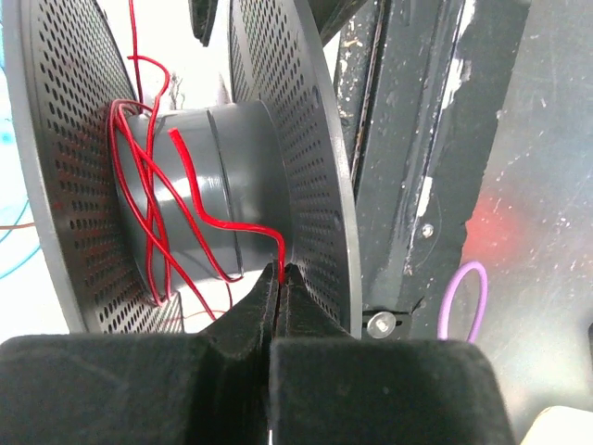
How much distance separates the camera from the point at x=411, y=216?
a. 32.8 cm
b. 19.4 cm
a. 32.8 cm
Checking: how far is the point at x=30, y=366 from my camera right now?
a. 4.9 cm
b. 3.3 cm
b. 3.3 cm
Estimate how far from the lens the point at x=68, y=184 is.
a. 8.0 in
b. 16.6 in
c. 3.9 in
c. 3.9 in
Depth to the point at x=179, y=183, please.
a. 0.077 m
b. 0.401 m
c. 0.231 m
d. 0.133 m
d. 0.133 m
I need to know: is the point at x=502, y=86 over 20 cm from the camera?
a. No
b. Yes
b. Yes
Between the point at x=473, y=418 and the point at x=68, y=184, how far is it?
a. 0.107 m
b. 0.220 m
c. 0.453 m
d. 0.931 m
a. 0.107 m
